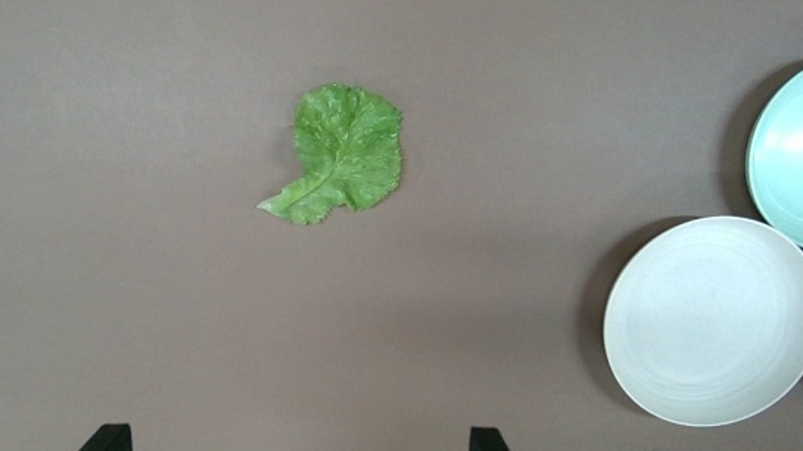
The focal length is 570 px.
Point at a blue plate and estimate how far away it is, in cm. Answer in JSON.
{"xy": [775, 152], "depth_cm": 57.8}
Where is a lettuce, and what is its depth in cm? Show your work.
Pixel: (346, 126)
Edges: (317, 222), (368, 93)
Span in the image = sqrt((368 - 317)**2 + (222 - 93)**2) = 139 px
True span ~ 14.1 cm
Depth = focal length * true span / span in the image = 570 * 14.1 / 139 = 57.8 cm
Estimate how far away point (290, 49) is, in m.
0.578
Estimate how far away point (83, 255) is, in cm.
61.3
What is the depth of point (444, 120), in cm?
58.6
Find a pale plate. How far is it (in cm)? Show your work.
Pixel: (703, 319)
Edges: (703, 218), (703, 425)
Span in the image = 425 - 218 = 207 px
True span ~ 22.3 cm
Depth = focal length * true span / span in the image = 570 * 22.3 / 207 = 61.4 cm
